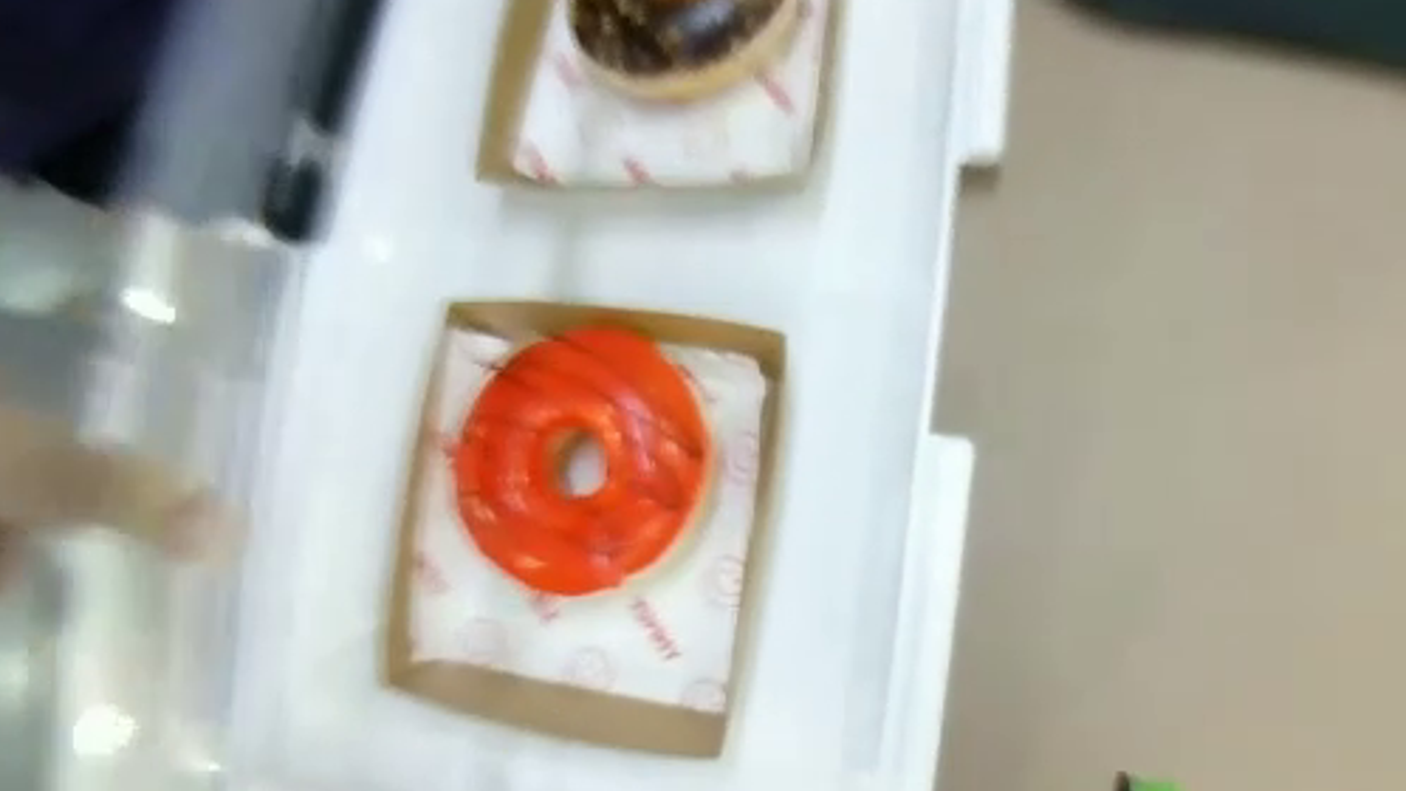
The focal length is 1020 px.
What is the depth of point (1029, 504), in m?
0.35
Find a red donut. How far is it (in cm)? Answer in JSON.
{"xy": [597, 385], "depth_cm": 34.1}
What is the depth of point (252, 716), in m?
0.40
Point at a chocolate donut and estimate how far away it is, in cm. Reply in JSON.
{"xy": [684, 4], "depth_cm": 36.5}
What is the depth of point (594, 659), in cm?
37.1
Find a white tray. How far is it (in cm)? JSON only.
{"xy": [289, 783], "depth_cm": 38.2}
